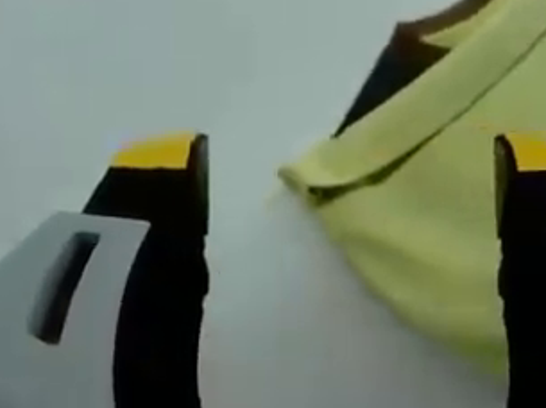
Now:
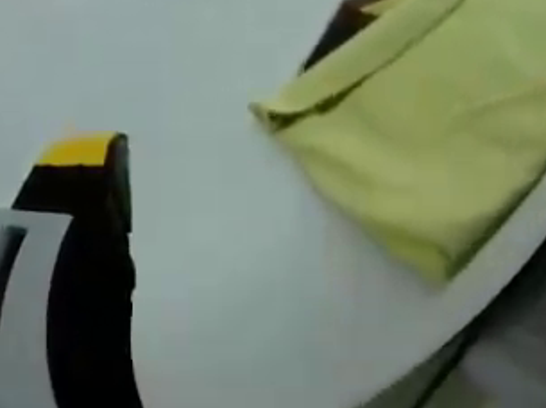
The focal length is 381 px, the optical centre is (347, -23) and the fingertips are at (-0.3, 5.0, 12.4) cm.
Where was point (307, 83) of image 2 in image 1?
[355, 144]
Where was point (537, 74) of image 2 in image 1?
out of view
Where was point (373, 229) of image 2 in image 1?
[433, 336]
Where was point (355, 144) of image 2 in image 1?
[414, 224]
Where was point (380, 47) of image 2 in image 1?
[449, 95]
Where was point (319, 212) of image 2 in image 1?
[368, 313]
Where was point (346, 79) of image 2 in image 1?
[406, 141]
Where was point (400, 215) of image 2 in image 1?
[466, 315]
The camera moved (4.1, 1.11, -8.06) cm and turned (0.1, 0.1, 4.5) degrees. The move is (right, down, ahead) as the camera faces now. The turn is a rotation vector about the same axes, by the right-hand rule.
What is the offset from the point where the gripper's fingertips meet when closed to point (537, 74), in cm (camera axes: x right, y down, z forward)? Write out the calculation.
Same point in image 1: out of view, so can't triangulate
Depth by eye ≈ 26.2 cm
Right of the camera ≈ 14.8 cm
Down from the camera ≈ 7.5 cm
From the fingertips = (right, down, depth) - fingertips = (14.8, 7.5, 26.2) - (-0.3, 5.0, 12.4) = (15.1, 2.5, 13.8) cm
Between the fingers? no
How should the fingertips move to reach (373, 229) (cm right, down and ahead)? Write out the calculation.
Same point in image 1: (433, 336)
Lens distortion: too large to triangulate
Depth by eye ≈ 19.7 cm
Right of the camera ≈ 1.6 cm
Down from the camera ≈ 15.6 cm
From the fingertips = (right, down, depth) - fingertips = (1.6, 15.6, 19.7) - (-0.3, 5.0, 12.4) = (1.9, 10.6, 7.3) cm
Between the fingers? no
